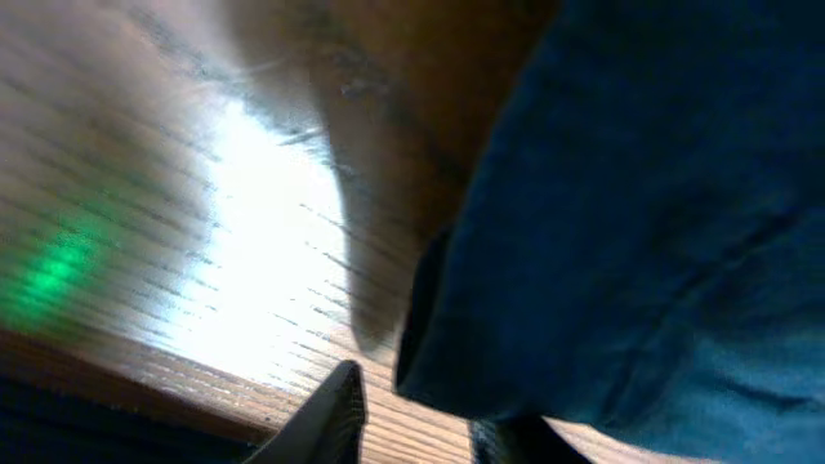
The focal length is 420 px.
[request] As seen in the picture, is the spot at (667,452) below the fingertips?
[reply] yes
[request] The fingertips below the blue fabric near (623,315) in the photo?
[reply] yes
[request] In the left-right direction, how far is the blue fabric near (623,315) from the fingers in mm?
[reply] right by 39mm
